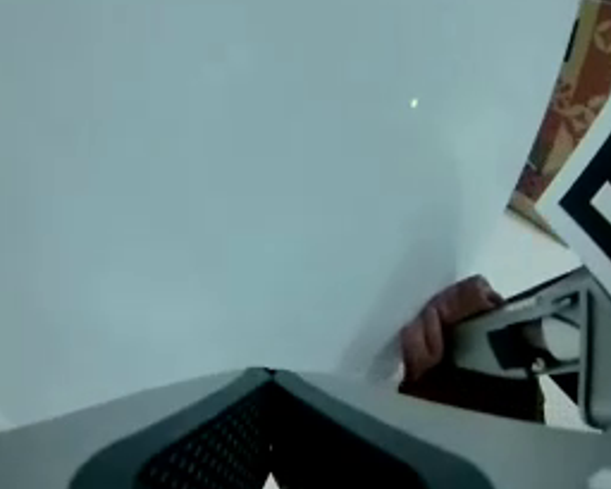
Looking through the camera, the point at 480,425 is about 7.7 cm away.
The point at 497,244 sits 44.1 cm from the camera.
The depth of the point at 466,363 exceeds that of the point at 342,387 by 9.3 cm.
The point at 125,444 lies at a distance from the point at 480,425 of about 7.7 cm.
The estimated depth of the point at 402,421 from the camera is 8.2 cm.
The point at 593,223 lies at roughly 10.1 cm from the camera.
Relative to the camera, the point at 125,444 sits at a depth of 6.4 cm.
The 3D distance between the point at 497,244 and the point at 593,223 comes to 37.3 cm.
